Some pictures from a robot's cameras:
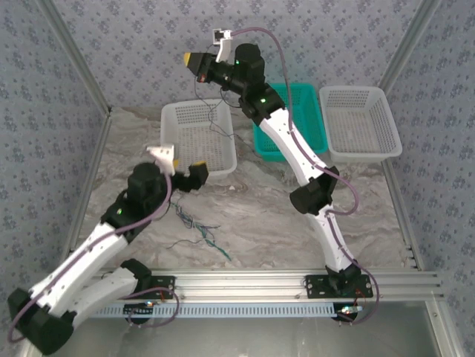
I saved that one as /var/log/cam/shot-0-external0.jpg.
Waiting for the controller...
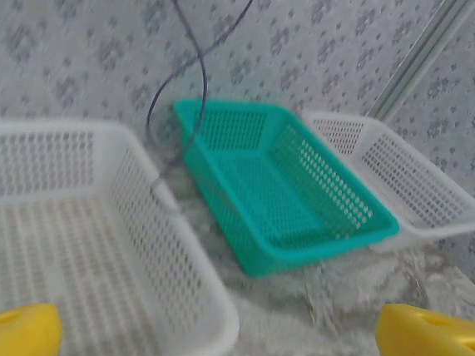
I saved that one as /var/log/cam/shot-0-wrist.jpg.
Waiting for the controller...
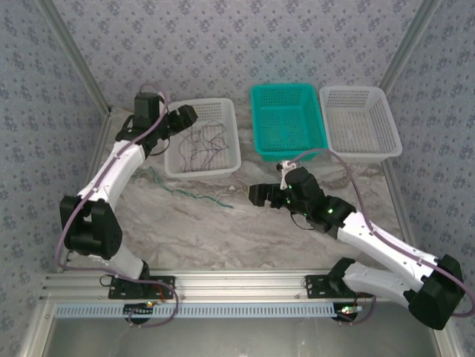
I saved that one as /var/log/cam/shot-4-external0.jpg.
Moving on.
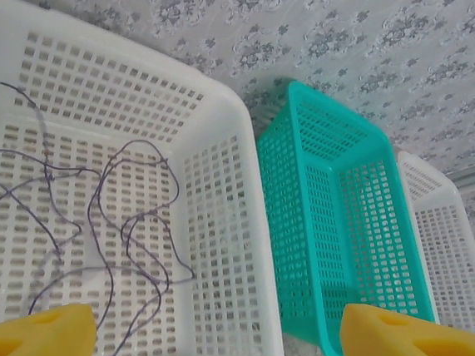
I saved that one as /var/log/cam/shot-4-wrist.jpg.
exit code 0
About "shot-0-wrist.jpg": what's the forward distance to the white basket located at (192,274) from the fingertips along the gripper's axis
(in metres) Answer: 0.203
